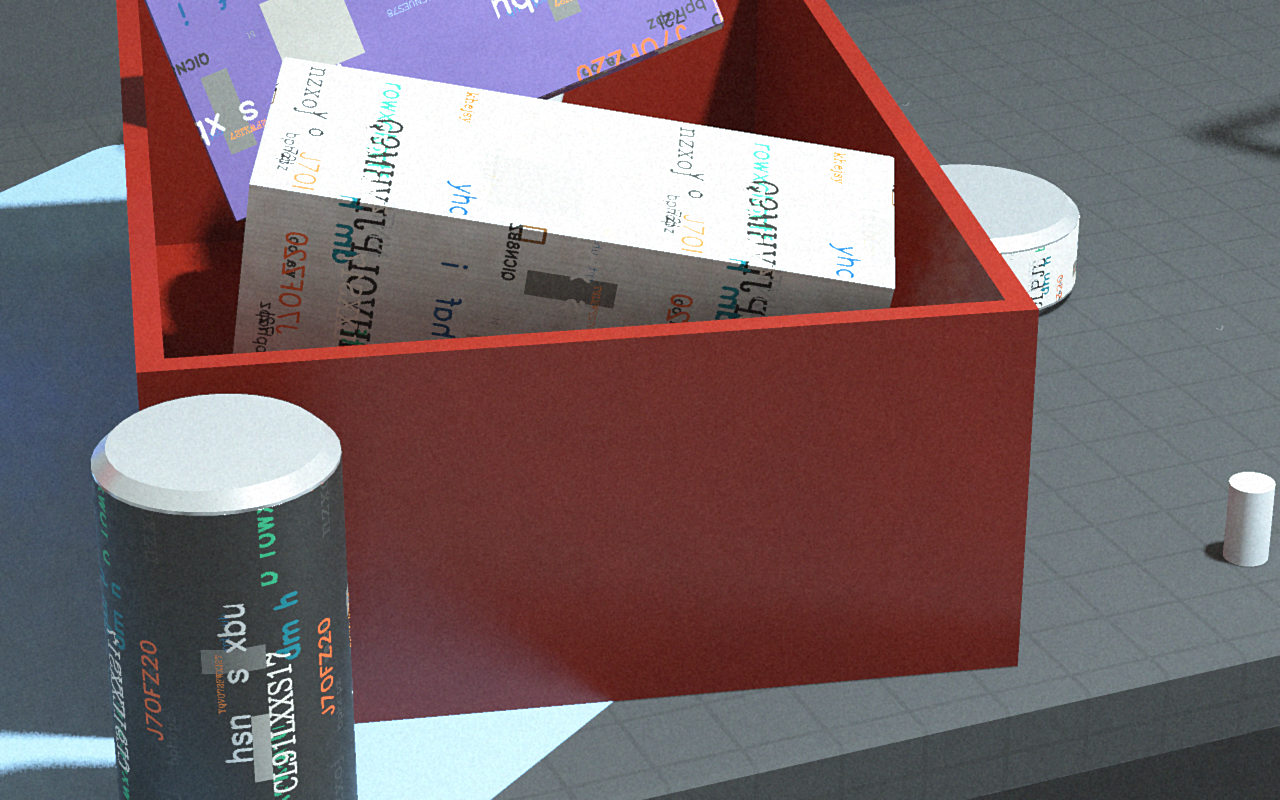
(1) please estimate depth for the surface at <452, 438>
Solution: About 0.900 meters.
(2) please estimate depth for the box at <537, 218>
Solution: About 0.919 meters.
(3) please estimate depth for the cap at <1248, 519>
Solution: About 1.015 meters.
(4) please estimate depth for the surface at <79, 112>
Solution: About 1.566 meters.
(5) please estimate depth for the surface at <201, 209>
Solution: About 1.254 meters.
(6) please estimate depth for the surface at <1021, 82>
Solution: About 1.439 meters.
